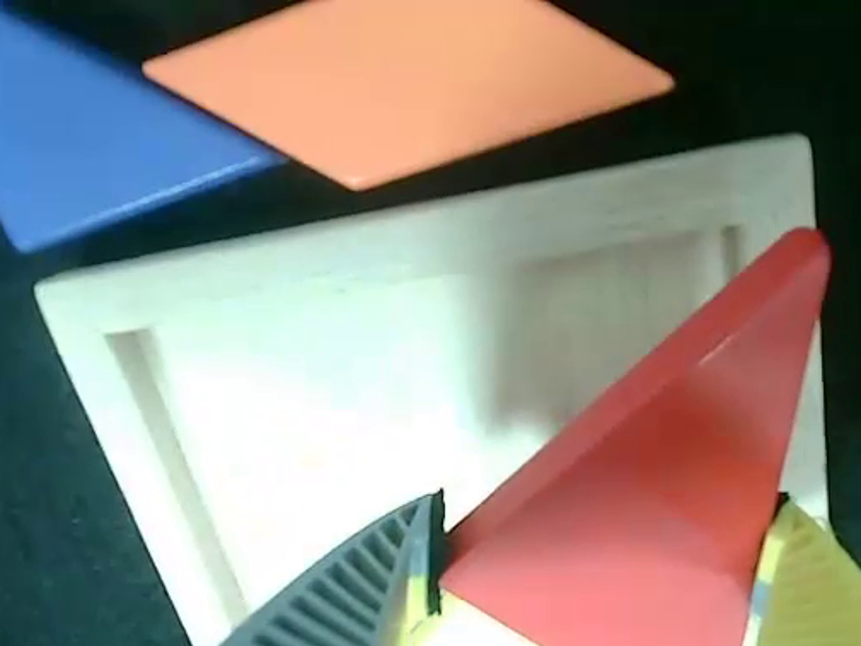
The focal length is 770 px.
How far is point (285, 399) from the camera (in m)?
0.14
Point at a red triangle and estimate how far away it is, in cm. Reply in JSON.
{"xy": [658, 512], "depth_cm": 10.8}
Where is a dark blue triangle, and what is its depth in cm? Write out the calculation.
Pixel: (79, 154)
Edge pixels: (45, 248), (137, 69)
Span in the image = √((137 − 45)² + (248 − 69)²) = 201 px
True span ≈ 3.2 cm
Distance from the camera = focal length × true span / span in the image = 770 × 3.2 / 201 = 12.3 cm
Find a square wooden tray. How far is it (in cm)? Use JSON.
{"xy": [420, 230], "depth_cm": 12.1}
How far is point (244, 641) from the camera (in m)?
0.09
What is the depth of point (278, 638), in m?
0.09
